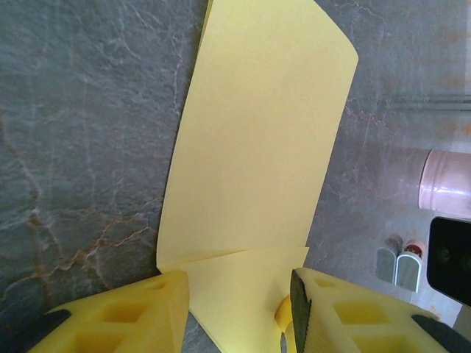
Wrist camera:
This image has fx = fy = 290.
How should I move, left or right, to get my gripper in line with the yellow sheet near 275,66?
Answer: Right.
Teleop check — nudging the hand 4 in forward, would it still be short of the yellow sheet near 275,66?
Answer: No.
